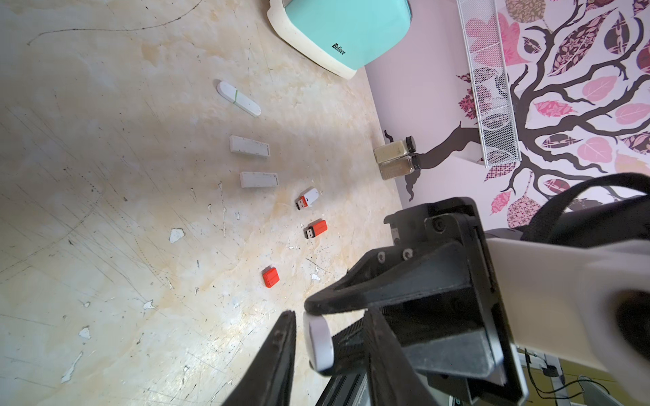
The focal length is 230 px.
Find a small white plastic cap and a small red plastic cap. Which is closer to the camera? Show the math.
Small white plastic cap: pixel (317, 330), depth: about 8.9 cm
Small red plastic cap: pixel (272, 278), depth: about 27.7 cm
Compare the depths: 8.9 < 27.7
Closer to the camera: small white plastic cap
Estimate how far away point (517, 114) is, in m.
0.624
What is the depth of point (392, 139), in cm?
81.0
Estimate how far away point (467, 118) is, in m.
0.686
